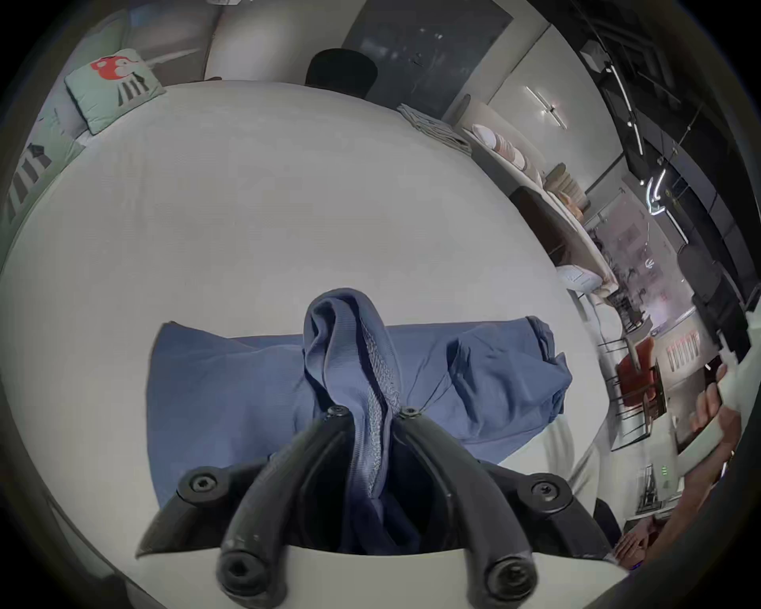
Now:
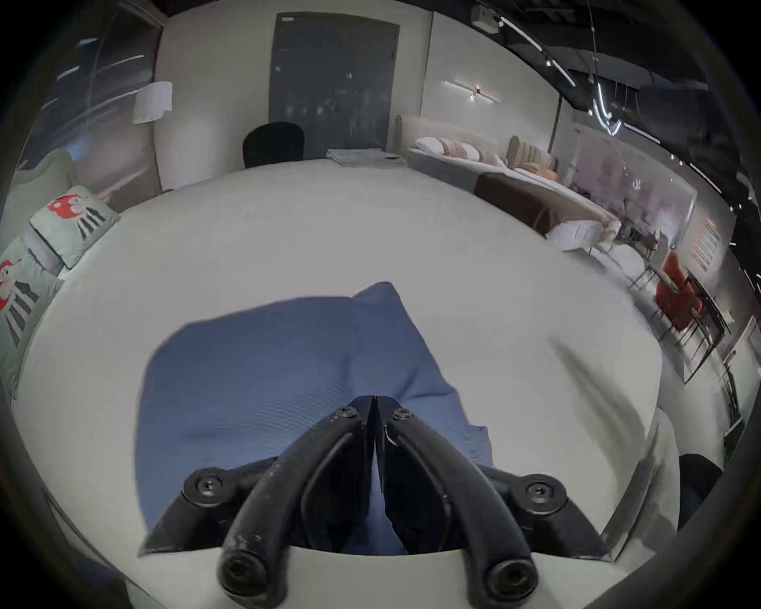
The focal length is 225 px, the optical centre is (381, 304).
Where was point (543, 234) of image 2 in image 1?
[555, 267]
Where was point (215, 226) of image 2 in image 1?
[309, 145]
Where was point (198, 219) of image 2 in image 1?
[283, 128]
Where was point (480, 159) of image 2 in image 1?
[524, 170]
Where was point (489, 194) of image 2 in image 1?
[522, 207]
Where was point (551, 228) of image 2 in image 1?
[561, 264]
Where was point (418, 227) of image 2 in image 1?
[490, 235]
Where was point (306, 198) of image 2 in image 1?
[398, 156]
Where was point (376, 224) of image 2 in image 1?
[462, 217]
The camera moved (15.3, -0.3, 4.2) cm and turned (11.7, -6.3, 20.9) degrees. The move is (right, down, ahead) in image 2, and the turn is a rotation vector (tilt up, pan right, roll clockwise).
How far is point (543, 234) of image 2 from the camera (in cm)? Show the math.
In image 1: (555, 267)
Lens distortion: too large to triangulate
Estimated depth ≈ 119.4 cm
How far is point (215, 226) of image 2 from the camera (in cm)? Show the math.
In image 1: (309, 145)
Lens distortion: too large to triangulate
Estimated depth ≈ 34.3 cm
